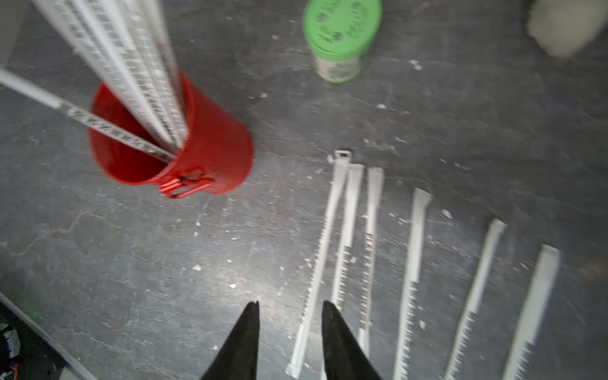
> What's the approach distance from the fingertips to the green-lidded jar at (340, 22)?
17.5 cm
> By how much, and which way, is the green-lidded jar off to the side of the gripper?
4.2 cm to the right
